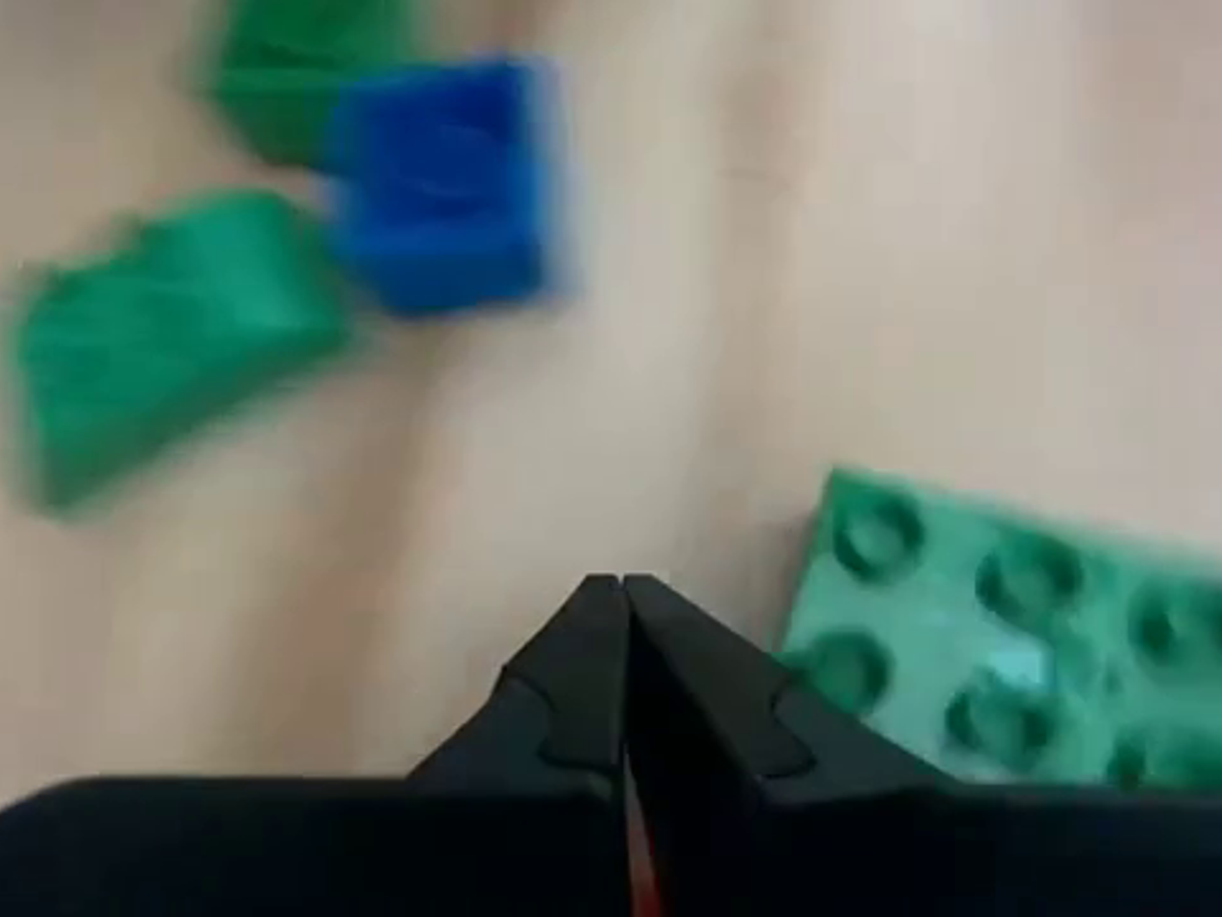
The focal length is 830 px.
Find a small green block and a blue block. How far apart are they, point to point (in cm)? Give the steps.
Small green block: at (301, 47), depth ≈ 14.6 cm
Blue block: at (436, 143), depth ≈ 13.2 cm
Gap across the image ≈ 3.5 cm
Depth gap = 14.6 − 13.2 = 1.4 cm
Distance = √(gap across the image² + depth gap²) = √(3.5² + 1.4²) = 3.8 cm
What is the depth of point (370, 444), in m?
0.129
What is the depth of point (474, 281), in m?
0.130
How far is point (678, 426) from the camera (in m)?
0.119
